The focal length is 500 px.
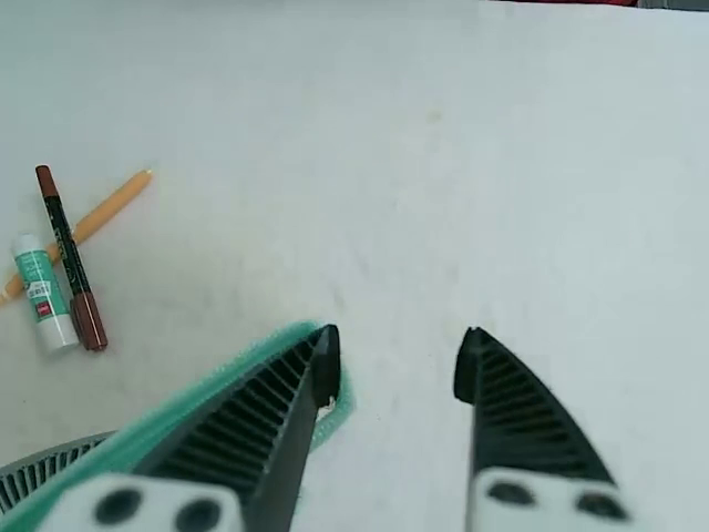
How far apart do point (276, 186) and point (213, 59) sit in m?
0.123

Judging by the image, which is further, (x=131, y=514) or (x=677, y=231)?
(x=677, y=231)

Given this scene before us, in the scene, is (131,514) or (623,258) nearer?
(131,514)

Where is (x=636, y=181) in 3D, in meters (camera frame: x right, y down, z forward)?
(0.204, -0.064, 0.379)

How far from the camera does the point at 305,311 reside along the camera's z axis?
1.147 feet

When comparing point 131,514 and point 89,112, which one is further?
point 89,112

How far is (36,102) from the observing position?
39.1 centimetres

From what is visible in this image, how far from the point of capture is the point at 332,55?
40.4 cm

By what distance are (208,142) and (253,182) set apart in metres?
0.048

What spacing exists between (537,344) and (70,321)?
31.9 centimetres

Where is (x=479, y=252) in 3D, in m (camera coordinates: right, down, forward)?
(0.082, -0.010, 0.363)

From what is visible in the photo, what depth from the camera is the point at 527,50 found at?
406 millimetres

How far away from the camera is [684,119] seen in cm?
39.3

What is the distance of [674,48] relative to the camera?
0.408m

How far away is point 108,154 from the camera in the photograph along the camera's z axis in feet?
1.245

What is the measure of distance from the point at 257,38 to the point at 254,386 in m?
0.370

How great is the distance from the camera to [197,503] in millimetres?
75

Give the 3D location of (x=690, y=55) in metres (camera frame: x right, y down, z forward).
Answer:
(0.265, -0.172, 0.407)

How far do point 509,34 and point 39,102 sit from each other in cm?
37.8

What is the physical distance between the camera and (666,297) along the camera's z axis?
1.174 ft

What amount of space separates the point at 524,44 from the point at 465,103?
0.073 m
